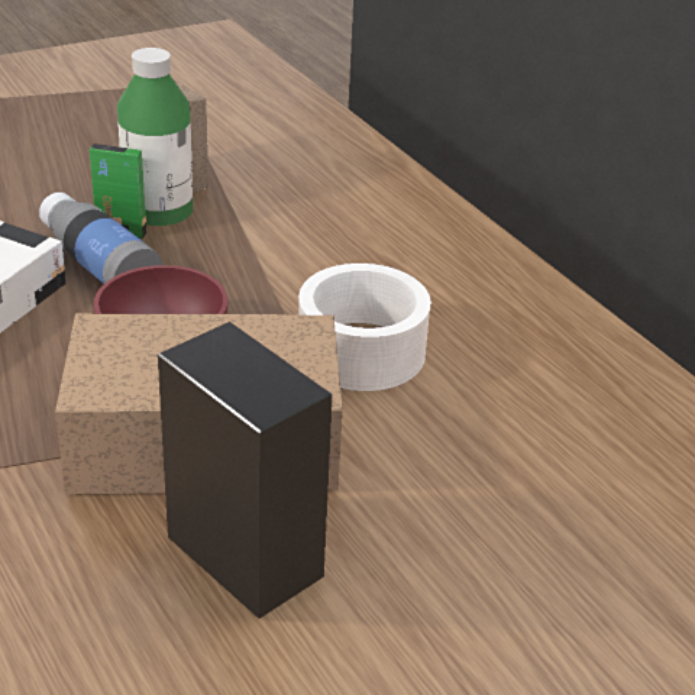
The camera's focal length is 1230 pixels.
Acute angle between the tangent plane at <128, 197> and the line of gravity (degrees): 0 deg
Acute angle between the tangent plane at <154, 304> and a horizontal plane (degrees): 49 deg
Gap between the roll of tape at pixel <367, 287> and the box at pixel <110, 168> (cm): 18.6 cm
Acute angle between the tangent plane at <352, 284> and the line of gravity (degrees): 0 deg
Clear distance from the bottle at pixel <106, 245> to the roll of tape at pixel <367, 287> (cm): 12.4 cm
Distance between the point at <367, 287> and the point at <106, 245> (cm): 20.2 cm
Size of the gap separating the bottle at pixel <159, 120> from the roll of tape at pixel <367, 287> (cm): 18.8 cm
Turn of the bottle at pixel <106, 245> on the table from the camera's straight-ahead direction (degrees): 42 deg
